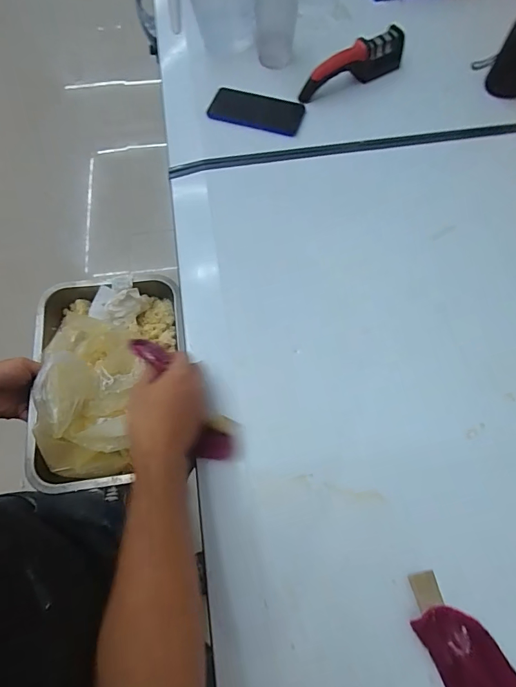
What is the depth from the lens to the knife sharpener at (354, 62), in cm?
73.1
